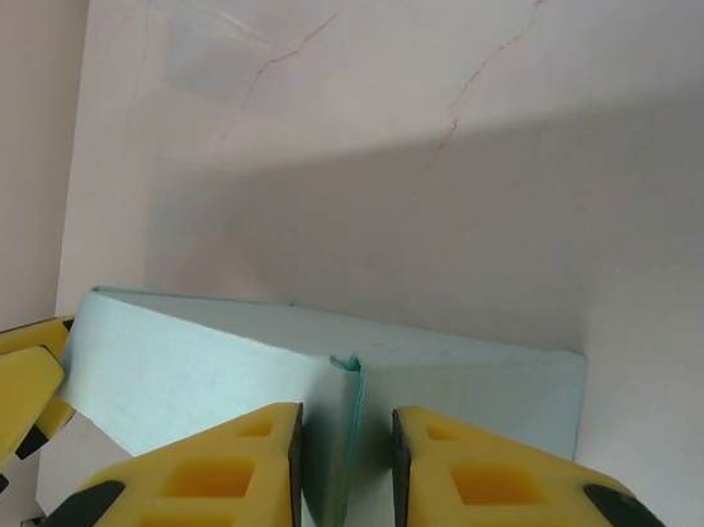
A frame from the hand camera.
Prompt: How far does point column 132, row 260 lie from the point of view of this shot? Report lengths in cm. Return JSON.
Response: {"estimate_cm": 42.7}

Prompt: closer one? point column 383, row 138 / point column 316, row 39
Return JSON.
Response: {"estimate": "point column 383, row 138"}

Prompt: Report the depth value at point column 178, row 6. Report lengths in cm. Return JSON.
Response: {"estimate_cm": 40.5}

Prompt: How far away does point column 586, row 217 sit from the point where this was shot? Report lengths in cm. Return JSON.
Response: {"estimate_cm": 15.9}

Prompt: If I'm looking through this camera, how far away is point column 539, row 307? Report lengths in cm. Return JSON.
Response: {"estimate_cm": 16.8}

